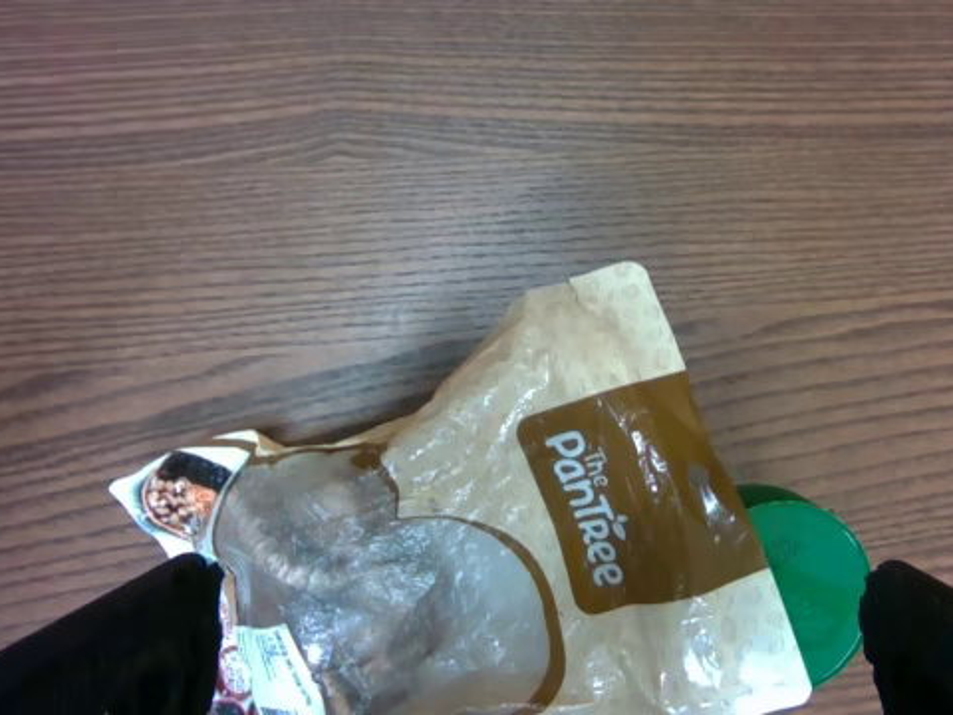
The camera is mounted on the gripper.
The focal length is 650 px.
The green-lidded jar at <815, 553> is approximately 0.031 meters in width.
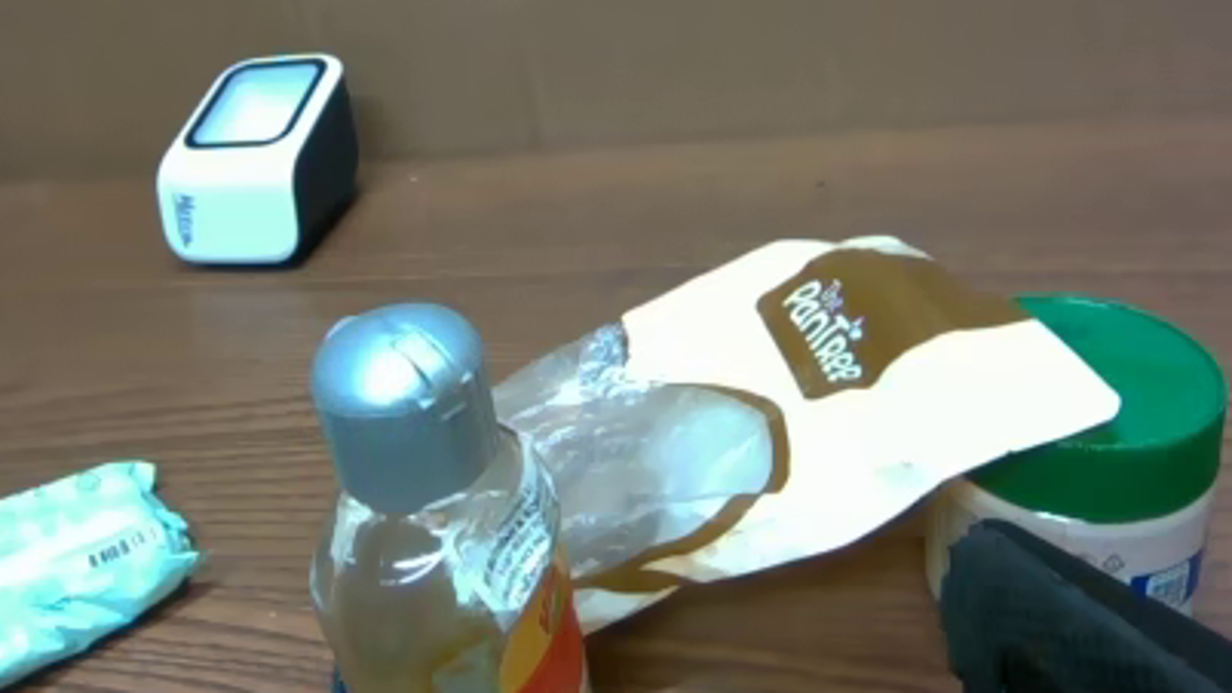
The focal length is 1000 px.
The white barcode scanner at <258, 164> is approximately 0.116 meters in width.
